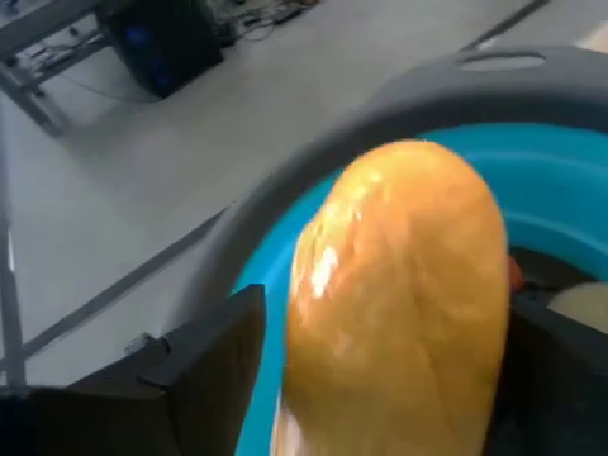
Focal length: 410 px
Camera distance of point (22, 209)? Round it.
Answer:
Point (22, 209) is at a depth of 85 in.
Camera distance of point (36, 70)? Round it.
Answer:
Point (36, 70) is at a depth of 100 in.
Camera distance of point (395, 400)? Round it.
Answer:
Point (395, 400) is at a depth of 3 in.
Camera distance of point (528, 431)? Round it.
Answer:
Point (528, 431) is at a depth of 3 in.
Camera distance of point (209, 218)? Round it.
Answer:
Point (209, 218) is at a depth of 67 in.
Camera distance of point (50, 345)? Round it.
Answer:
Point (50, 345) is at a depth of 62 in.
